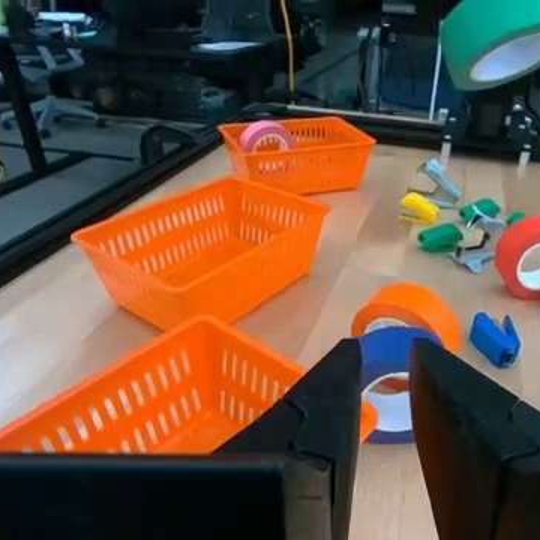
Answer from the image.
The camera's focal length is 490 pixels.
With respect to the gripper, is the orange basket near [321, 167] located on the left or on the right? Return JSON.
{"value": "left"}
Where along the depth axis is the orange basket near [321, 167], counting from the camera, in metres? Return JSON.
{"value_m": 0.524}
